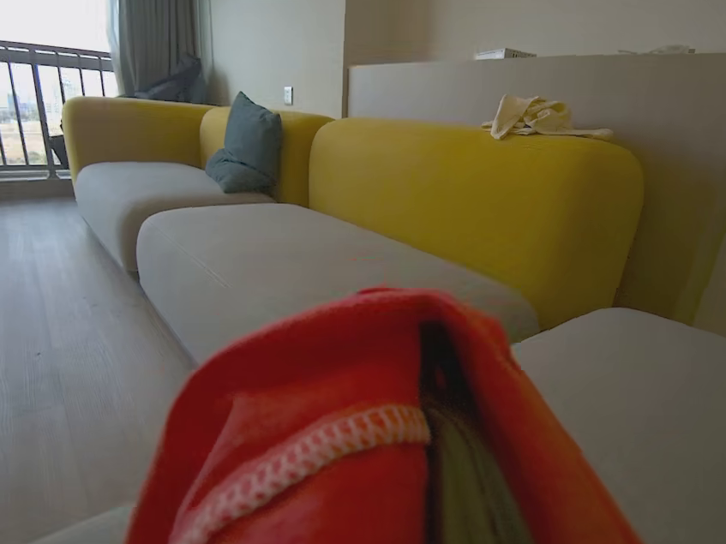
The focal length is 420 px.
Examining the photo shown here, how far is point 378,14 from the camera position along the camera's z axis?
5.657ft

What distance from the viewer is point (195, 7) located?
9.064ft

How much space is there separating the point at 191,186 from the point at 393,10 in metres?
1.092

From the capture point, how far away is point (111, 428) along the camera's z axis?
95.0 centimetres

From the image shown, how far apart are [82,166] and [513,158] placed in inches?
84.09

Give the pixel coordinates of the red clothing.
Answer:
(344,405)

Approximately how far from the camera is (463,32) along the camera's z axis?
152.7 cm

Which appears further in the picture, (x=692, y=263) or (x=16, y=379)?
(x=16, y=379)

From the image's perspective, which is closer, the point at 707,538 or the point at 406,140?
the point at 707,538

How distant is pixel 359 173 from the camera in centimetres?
127.8

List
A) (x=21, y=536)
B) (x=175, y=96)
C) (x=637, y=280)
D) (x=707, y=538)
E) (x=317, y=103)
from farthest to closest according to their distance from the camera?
(x=175, y=96)
(x=317, y=103)
(x=637, y=280)
(x=21, y=536)
(x=707, y=538)

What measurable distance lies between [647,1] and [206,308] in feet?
4.420

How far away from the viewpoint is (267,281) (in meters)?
0.828

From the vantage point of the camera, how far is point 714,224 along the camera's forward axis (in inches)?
31.31

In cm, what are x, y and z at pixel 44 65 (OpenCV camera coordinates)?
(-189.9, -123.7, 266.8)

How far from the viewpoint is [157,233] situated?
117.3 cm

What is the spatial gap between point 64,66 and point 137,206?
2.015 metres

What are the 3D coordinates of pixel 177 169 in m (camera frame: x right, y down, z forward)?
(-0.809, -0.454, 1.959)

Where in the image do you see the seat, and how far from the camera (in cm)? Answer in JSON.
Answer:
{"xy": [720, 439], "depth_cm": 42.7}
